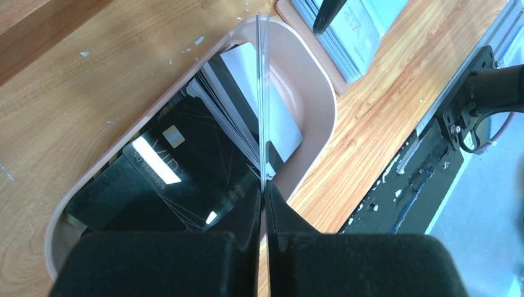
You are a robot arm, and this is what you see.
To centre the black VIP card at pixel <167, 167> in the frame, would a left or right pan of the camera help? left
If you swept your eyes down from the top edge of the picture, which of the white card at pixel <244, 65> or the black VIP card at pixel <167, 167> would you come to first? the white card
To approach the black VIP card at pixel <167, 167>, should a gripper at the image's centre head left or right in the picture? left
